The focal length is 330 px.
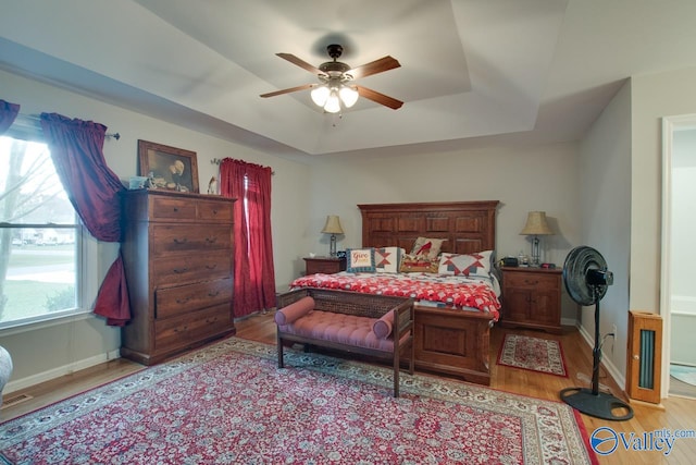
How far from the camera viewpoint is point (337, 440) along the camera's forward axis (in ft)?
6.52

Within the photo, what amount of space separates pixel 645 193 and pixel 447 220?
2.56 metres

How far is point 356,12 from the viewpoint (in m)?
2.41

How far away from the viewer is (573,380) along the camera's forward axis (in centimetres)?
275

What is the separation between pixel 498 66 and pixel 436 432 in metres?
2.86

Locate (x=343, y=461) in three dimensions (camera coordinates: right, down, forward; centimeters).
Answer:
(-3, 125, 181)

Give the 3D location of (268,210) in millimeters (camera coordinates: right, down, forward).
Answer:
(-1202, -327, 4977)

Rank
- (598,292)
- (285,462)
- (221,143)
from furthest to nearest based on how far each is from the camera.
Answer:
(221,143), (598,292), (285,462)

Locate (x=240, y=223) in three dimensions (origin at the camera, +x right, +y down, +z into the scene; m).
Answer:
(-1.46, -0.12, 4.50)

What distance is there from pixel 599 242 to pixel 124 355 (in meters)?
4.79

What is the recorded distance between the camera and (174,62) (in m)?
2.84

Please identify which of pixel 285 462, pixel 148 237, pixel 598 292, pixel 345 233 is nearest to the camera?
pixel 285 462

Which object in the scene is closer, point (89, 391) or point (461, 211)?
point (89, 391)

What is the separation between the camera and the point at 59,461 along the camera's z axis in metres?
1.81

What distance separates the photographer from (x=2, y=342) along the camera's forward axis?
2.53m

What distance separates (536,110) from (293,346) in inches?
136

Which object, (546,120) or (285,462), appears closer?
(285,462)

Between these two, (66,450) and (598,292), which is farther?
(598,292)

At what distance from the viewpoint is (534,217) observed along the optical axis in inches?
167

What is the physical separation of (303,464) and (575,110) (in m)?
3.73

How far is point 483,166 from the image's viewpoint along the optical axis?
4793 millimetres

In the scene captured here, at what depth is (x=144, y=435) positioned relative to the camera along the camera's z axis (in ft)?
6.68

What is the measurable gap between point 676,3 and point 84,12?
11.8 ft
